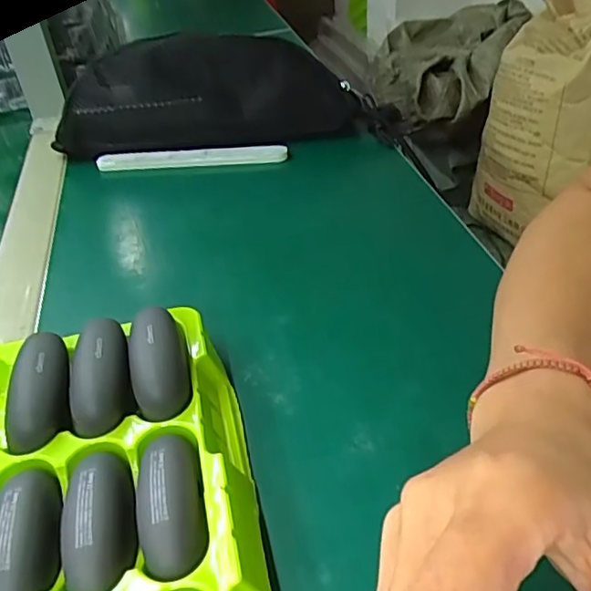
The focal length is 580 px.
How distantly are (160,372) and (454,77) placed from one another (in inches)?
52.04

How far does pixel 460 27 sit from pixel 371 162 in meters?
1.254

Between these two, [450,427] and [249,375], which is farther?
[249,375]

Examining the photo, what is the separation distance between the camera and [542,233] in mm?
323

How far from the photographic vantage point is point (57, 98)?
2.045ft

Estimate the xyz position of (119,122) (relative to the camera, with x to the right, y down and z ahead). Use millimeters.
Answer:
(-161, -158, 535)

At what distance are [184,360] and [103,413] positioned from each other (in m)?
0.045

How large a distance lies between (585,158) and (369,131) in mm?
731

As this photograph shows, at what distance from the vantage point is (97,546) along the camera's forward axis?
22.1cm

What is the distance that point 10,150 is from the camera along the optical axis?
0.707 m

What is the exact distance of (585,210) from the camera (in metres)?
0.330

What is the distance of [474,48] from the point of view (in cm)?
137.1

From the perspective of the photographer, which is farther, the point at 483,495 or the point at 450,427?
the point at 450,427

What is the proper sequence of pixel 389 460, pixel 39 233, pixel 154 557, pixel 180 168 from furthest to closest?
pixel 180 168, pixel 39 233, pixel 389 460, pixel 154 557

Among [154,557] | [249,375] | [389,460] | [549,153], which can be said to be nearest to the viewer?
[154,557]

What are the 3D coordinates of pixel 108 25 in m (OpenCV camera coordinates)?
(-0.274, -0.394, 0.854)

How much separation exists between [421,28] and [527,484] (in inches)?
65.27

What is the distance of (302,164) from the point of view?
1.769 ft

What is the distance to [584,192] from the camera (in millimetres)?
339

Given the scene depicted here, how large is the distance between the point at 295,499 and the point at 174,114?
0.393 meters

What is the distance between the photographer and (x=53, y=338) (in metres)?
0.306

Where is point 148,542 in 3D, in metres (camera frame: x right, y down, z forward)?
(-0.056, 0.094, 0.223)

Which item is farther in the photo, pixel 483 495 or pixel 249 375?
pixel 249 375
